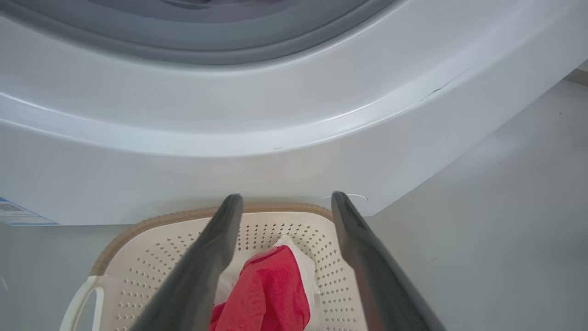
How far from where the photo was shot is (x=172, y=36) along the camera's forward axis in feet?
0.496

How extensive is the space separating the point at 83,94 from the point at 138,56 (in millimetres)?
63

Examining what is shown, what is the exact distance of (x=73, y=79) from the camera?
6.37 inches

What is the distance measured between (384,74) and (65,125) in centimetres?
26.7

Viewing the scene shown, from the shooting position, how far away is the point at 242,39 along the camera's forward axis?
159 millimetres

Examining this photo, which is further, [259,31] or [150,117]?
[150,117]

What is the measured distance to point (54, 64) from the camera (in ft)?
0.491

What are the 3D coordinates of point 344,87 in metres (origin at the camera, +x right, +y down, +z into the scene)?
(0.040, -0.071, 0.177)

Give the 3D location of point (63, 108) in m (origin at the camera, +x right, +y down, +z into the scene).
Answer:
(-0.191, -0.057, 0.176)

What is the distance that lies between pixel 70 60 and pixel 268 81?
14.3cm

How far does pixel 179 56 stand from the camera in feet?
0.534

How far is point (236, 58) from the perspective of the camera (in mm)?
168

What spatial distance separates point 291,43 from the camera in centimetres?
16.3

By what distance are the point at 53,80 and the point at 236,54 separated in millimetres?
141

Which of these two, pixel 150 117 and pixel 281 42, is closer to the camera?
pixel 281 42

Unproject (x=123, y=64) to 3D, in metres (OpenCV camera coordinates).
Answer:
(-0.126, -0.084, 0.160)

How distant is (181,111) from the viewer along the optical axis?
0.633ft

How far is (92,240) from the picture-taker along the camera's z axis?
256mm

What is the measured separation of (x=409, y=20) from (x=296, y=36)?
3.12 inches

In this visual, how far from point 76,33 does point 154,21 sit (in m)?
0.052
